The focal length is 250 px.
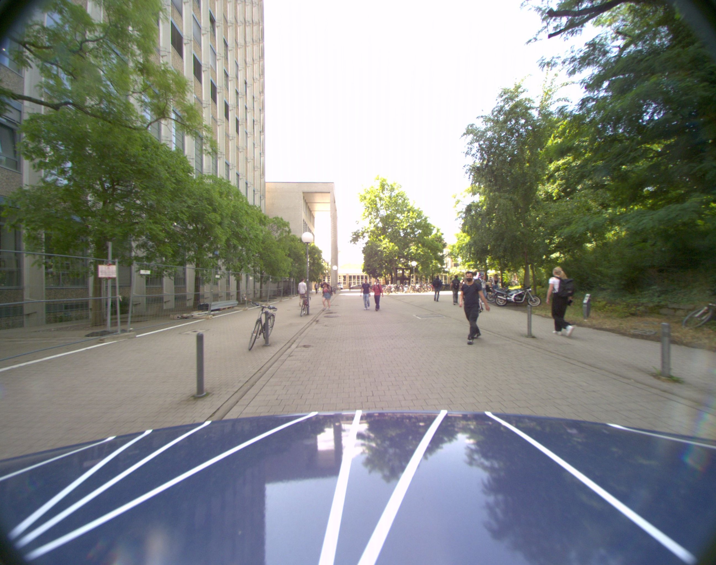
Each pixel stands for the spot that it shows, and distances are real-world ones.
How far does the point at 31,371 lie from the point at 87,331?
4.99 metres

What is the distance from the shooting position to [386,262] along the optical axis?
154ft

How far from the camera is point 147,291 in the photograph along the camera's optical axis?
17462 millimetres

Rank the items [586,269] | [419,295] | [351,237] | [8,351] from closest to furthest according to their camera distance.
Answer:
[8,351]
[586,269]
[419,295]
[351,237]

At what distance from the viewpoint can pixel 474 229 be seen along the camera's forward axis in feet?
46.6

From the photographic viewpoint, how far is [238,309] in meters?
15.0

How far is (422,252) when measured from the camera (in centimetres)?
3676

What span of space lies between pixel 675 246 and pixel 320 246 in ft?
109

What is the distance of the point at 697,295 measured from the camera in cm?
684

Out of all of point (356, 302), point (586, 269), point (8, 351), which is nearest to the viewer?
point (8, 351)

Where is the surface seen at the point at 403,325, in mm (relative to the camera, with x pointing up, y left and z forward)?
(-1526, -1686, 9624)

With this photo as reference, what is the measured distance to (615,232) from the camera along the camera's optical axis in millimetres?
6694

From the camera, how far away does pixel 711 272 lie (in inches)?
291

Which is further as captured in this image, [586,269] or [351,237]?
[351,237]

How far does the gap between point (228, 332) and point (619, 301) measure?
13.4 m

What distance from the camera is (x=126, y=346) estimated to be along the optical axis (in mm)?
6256

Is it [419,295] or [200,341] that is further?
[419,295]

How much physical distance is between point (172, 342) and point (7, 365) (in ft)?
8.42

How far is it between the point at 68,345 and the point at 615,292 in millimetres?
16710

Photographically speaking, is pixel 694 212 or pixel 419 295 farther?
pixel 419 295

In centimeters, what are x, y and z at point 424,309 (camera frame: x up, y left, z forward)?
(-137, -360, 1397)

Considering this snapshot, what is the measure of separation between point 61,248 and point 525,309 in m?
17.5

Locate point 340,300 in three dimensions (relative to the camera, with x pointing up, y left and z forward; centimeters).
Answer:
(-142, 175, 2295)
